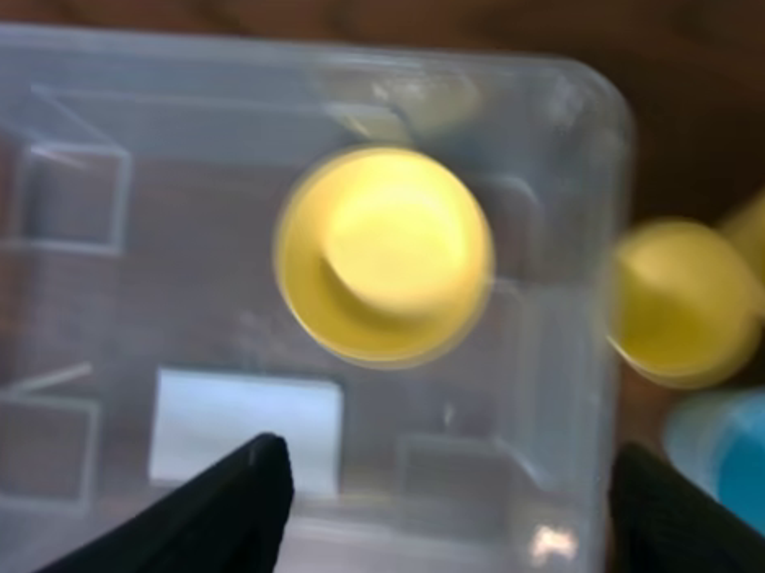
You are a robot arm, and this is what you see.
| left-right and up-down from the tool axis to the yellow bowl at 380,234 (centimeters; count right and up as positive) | -4, -4 |
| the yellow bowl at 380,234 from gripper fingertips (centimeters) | 25 |
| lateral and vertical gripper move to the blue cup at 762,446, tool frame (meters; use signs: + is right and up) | 0.16, -0.12 |
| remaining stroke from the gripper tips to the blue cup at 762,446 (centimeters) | 14 |
